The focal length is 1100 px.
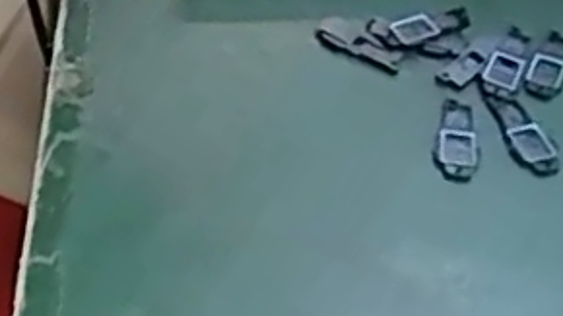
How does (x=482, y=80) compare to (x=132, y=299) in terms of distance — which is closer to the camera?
(x=132, y=299)

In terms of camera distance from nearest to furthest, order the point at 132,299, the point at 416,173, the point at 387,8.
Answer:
the point at 132,299
the point at 416,173
the point at 387,8

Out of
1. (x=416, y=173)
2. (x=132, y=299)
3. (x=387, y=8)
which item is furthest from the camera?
(x=387, y=8)

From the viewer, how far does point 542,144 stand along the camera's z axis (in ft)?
1.412

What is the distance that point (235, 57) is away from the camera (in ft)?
1.490

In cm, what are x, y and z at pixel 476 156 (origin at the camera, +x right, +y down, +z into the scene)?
(7.4, -0.1, 42.9)

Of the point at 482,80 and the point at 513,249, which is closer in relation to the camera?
the point at 513,249

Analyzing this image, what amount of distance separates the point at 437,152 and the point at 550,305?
0.245ft

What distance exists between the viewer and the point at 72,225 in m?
0.392

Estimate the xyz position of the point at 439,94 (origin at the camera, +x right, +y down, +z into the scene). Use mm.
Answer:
(63, -26, 449)

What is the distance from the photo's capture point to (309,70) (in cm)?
45.7

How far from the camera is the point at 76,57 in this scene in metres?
0.448

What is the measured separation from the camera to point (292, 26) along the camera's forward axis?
1.533 feet

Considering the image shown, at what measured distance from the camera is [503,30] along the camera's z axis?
1.536 feet

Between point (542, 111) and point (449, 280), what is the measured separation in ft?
0.309

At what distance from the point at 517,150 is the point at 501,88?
0.033 m

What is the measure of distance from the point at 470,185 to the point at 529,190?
0.070 feet

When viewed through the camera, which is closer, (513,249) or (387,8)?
(513,249)

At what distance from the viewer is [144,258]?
1.261 feet

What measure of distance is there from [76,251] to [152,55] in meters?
0.105

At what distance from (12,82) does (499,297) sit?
409mm

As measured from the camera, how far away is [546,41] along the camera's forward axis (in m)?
0.471

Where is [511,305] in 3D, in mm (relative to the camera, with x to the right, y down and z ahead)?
(78, 50, 385)
